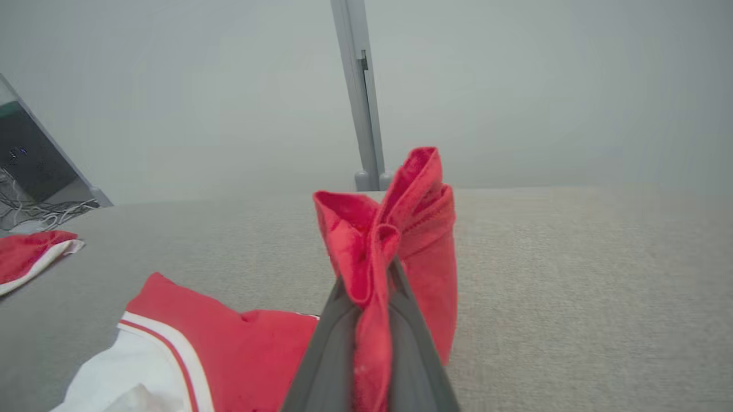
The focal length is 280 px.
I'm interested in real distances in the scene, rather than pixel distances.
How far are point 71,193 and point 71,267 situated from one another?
173.5 cm

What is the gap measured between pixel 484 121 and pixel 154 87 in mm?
781

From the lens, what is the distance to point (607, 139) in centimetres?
53.9

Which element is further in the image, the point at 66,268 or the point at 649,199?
the point at 66,268

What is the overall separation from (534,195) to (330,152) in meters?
0.490

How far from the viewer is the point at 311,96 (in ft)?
2.055

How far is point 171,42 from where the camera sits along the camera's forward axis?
602mm

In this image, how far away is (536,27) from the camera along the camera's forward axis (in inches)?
17.93

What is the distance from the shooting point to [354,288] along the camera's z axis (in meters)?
0.081

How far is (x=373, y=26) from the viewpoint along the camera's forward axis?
19.94 inches

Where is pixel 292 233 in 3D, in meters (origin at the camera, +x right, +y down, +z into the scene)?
(-0.089, 0.005, 0.348)

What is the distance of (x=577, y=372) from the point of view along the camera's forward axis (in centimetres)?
18.6

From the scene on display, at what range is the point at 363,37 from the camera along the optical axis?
1.724 feet

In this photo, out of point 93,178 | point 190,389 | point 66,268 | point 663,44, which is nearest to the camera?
point 190,389

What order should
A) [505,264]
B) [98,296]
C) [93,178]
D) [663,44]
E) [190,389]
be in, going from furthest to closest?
[93,178], [663,44], [98,296], [505,264], [190,389]

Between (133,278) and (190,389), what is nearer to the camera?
(190,389)

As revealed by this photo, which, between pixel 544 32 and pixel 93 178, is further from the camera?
pixel 93 178

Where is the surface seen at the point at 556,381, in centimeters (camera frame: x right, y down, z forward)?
(12.8, 10.2, 18.4)

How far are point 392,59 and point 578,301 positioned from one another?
507 mm

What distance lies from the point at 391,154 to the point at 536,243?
17.30 inches

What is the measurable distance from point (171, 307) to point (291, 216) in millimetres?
172

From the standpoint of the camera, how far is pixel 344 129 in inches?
26.02

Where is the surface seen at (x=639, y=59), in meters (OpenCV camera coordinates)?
(0.463, -0.287, 0.448)
